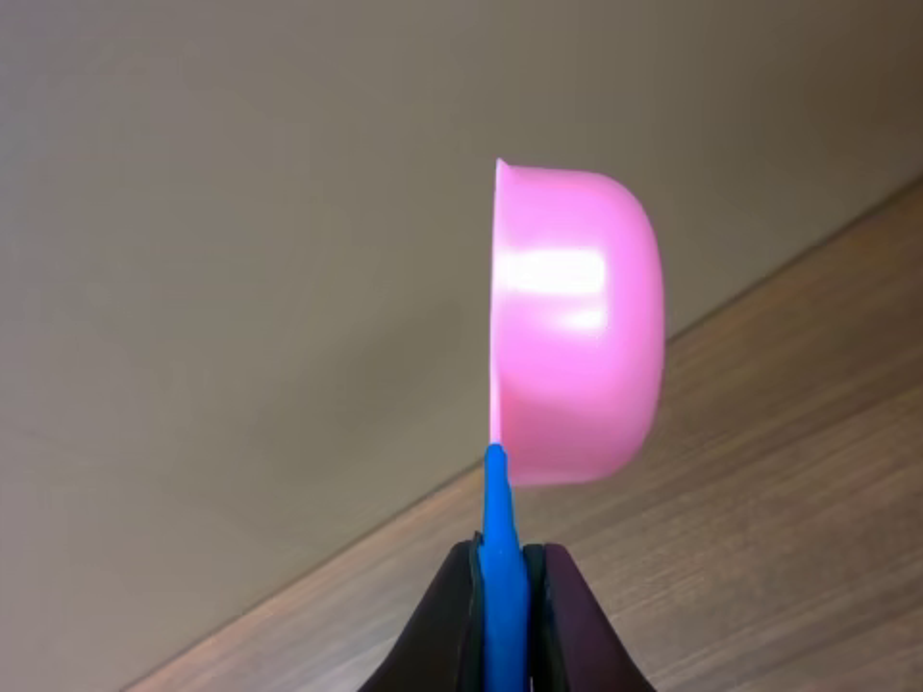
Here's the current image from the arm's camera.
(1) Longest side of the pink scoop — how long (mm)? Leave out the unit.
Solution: 62
